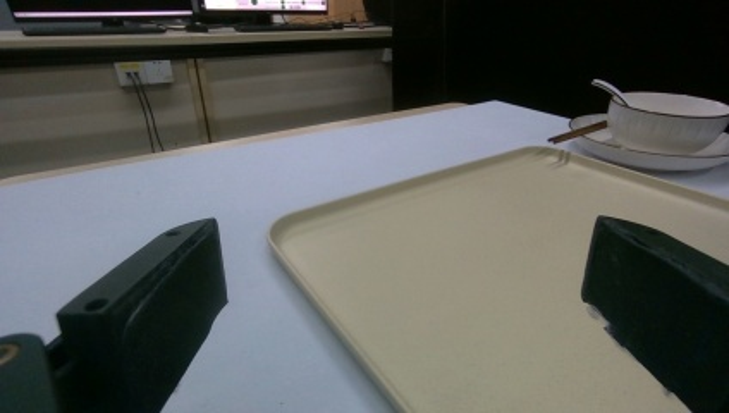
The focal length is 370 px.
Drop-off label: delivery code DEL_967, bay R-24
Query: Quick sanity check: the surface at (x=251, y=21) more than 120 centimetres out from the camera?
Result: Yep.
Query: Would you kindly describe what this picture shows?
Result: A beige tray lies on a pale table between two dark gripper fingers, with a white bowl, saucer, spoon and chopsticks to the right and computer screens on a desk behind.
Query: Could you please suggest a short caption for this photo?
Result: Tray and tableware before a gripper
Query: Looking at this photo, what's the depth of the tray at (x=480, y=258)? Round it.
Result: 28 centimetres.
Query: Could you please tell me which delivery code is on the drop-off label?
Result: The delivery code is DEL_967.
Query: How far does the surface at (x=375, y=81) sit from the tray at (x=480, y=258)? Round it.
Result: 172 centimetres.
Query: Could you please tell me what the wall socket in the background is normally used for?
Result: It is normally used to supply electricity to plugged-in devices.
